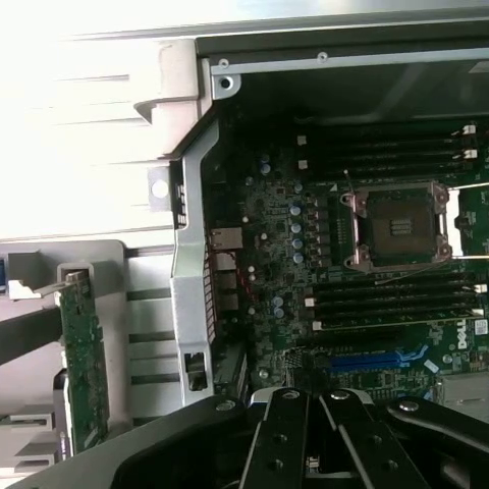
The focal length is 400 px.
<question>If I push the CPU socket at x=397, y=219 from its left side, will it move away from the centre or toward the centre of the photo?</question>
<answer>away from the centre</answer>
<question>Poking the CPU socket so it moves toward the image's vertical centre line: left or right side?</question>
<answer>right</answer>
